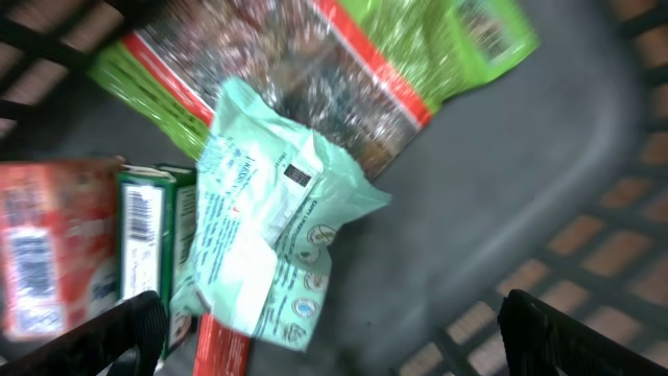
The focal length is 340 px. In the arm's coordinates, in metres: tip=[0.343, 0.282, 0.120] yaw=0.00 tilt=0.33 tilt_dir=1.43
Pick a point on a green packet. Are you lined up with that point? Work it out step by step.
Green packet: pixel (284, 187)
Going straight down, the gripper lands at: (326, 252)
Error right in the image ≈ -0.017 m
Error up in the image ≈ 0.029 m
Image right, in the arm's axes = (cos(yaw), sin(yaw)) = (cos(0.00), sin(0.00)) = (1.000, 0.000)
Image up, in the arm's axes = (-sin(yaw), cos(yaw)) = (0.000, 1.000)
Move = error right × image right + error up × image up = -0.017 × (1.000, 0.000) + 0.029 × (0.000, 1.000) = (-0.017, 0.029) m
New position = tip + move = (0.343, 0.282) + (-0.017, 0.029) = (0.326, 0.311) m
Length of the move = √((-0.017)² + 0.029²) = 0.034 m
Lined up (within 0.02 m)? 0.034 ≥ 0.02, so no
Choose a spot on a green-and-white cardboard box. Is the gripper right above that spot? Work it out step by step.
Green-and-white cardboard box: pixel (159, 188)
Going straight down, the gripper lands at: (326, 252)
Error right in the image ≈ -0.076 m
Error up in the image ≈ 0.025 m
Image right, in the arm's axes = (cos(yaw), sin(yaw)) = (cos(0.00), sin(0.00)) = (1.000, 0.000)
Image up, in the arm's axes = (-sin(yaw), cos(yaw)) = (0.000, 1.000)
Move = error right × image right + error up × image up = -0.076 × (1.000, 0.000) + 0.025 × (0.000, 1.000) = (-0.076, 0.025) m
New position = tip + move = (0.343, 0.282) + (-0.076, 0.025) = (0.267, 0.307) m
Length of the move = √((-0.076)² + 0.025²) = 0.080 m
Lined up (within 0.02 m)? 0.080 ≥ 0.02, so no
